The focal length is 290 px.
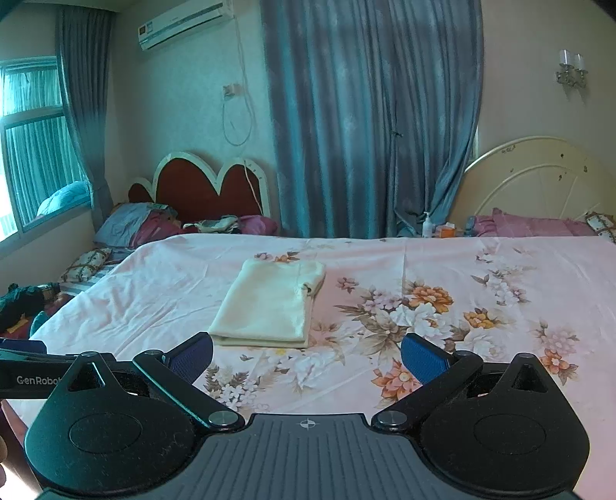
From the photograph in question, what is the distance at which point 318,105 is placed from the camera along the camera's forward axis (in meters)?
1.604

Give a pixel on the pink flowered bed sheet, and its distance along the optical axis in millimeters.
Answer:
[443,308], 514 millimeters

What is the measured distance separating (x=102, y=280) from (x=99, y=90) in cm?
223.1

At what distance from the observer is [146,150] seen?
6.767 feet

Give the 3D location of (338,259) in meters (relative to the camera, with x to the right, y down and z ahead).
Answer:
(0.077, -0.020, 0.748)

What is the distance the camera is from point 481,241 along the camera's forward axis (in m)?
0.752

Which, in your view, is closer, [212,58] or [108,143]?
[212,58]

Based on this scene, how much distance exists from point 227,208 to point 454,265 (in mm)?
1775

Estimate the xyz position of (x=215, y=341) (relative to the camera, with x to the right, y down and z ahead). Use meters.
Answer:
(-0.165, 0.134, 0.478)

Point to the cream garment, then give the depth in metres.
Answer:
[270,306], 0.530 metres

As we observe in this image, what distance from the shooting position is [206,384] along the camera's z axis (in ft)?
1.322

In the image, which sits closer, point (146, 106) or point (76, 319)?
point (76, 319)

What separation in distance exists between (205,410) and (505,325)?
0.553 meters

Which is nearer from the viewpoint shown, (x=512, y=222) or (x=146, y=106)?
(x=512, y=222)

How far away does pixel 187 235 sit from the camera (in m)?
0.975

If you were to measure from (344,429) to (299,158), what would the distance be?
1869 mm

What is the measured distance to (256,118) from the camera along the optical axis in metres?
1.787

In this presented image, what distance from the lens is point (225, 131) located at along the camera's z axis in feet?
6.128

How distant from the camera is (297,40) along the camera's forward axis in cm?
143.1
